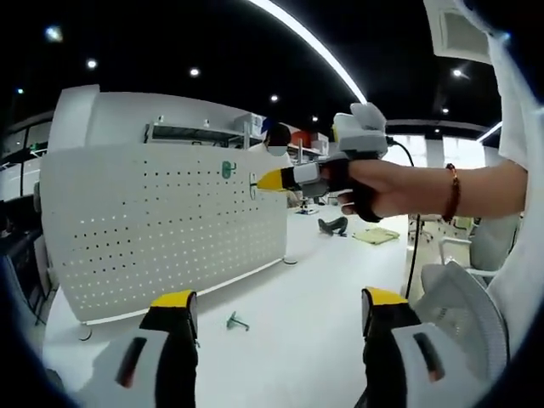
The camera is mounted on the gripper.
Q: Checking: how far is the spot at (237, 282) from my camera right now, in meters? Leave out the unit.
A: 0.5
Q: The spot at (171, 140) and the spot at (425, 229): which is further from the camera?
A: spot at (425, 229)
Q: What's the camera's distance to the spot at (303, 283), in meters? Leave out the unit.
A: 0.5
Q: Could you check which is nearer to the camera, the spot at (192, 104) or the spot at (310, 244)?
A: spot at (310, 244)
Q: What is the depth value of the spot at (425, 163), in meters? Leave out the unit.
A: 3.9
